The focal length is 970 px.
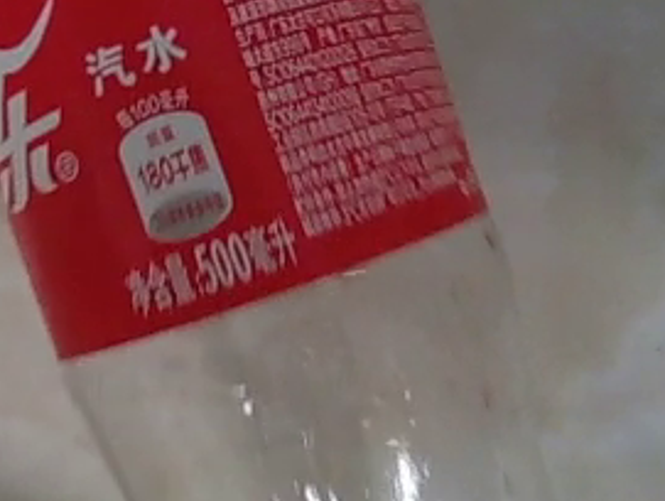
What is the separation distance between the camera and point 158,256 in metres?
0.105

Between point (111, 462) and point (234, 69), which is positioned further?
point (111, 462)

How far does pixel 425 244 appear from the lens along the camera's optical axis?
10.9 centimetres

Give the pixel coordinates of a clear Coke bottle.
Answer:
(229,106)

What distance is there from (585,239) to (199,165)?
90 millimetres

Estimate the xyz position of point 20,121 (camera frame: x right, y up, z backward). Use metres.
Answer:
(-0.036, 0.015, -0.110)

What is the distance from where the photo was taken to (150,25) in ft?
0.336

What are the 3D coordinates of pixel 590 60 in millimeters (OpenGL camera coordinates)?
(44, 33, -173)

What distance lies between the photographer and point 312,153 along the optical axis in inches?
4.10

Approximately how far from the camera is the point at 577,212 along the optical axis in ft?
0.565

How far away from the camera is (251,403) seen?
0.113 metres

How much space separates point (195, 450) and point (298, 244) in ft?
0.100

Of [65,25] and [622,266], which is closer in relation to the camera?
[65,25]

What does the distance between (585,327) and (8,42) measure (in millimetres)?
110

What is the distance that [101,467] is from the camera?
0.533ft

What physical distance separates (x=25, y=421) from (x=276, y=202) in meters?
0.081

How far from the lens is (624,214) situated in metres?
0.173

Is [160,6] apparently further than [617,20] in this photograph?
No
